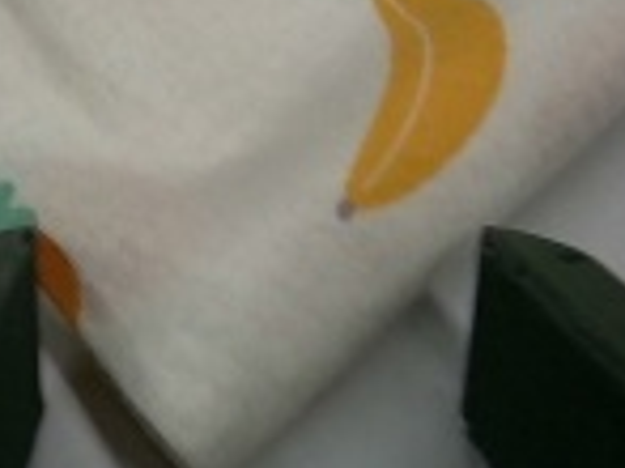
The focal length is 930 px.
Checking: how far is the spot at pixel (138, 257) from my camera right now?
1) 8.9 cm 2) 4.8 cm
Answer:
1
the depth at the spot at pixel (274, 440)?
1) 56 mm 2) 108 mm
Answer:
2
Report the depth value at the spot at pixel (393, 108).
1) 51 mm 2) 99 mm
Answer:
2
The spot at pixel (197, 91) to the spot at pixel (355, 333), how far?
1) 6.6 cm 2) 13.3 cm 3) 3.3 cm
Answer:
3
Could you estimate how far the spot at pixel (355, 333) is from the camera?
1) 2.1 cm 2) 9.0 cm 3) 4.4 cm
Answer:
2
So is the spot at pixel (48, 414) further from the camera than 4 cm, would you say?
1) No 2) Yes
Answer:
2
